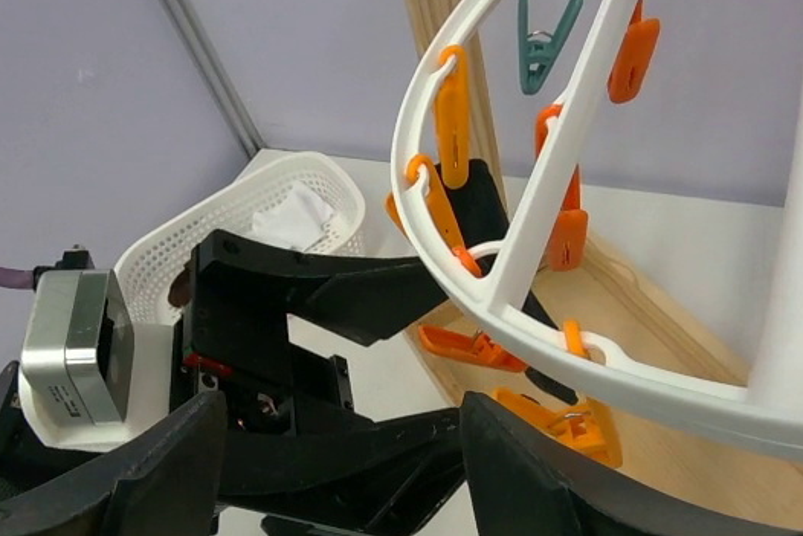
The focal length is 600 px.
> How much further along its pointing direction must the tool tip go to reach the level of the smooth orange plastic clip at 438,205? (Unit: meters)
The remaining forward travel before the fingers are even with the smooth orange plastic clip at 438,205 is 0.116 m.
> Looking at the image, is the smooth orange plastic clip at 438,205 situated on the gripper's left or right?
Aligning the TCP with the smooth orange plastic clip at 438,205 requires a shift to the right.
